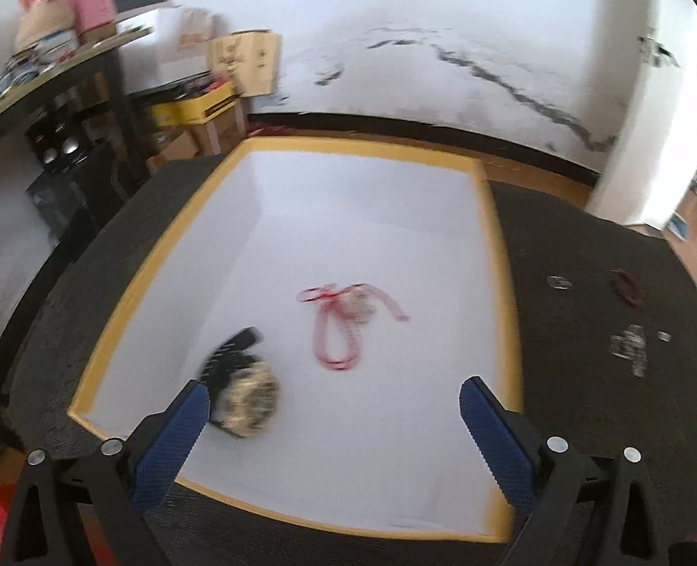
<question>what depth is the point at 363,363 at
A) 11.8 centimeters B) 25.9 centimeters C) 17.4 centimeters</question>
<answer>B</answer>
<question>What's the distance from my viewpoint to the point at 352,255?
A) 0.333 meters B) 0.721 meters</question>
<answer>A</answer>
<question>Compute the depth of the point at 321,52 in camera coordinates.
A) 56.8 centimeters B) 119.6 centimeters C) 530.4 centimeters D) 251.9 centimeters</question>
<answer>B</answer>
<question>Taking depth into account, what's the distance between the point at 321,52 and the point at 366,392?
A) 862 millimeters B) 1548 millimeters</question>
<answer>B</answer>
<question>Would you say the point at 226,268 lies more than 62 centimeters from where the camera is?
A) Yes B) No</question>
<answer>B</answer>
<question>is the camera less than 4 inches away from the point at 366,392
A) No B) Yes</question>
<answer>A</answer>
